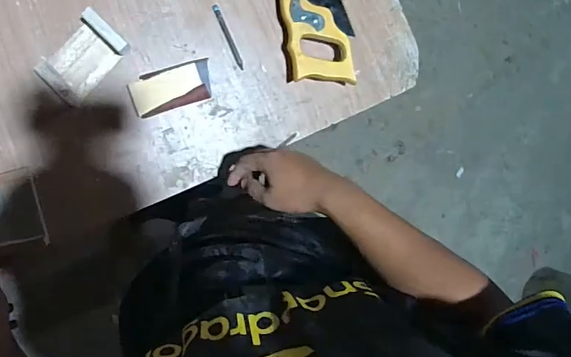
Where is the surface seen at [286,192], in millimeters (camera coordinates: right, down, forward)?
(2, 16, 520)

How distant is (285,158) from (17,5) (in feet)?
1.498

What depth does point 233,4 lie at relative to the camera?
0.637 meters

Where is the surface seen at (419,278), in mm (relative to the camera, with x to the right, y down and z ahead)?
(137, 100, 435)

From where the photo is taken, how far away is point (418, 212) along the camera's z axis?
5.494 feet

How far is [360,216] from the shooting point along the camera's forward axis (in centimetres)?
48.7

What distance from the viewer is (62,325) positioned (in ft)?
4.257

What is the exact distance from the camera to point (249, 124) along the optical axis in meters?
0.665

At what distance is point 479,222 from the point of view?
179.4cm

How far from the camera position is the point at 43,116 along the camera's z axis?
58.8 cm

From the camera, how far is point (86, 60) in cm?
58.8

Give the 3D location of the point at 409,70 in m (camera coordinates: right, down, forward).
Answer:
(0.215, -0.178, 0.732)

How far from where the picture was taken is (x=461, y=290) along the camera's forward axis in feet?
1.382
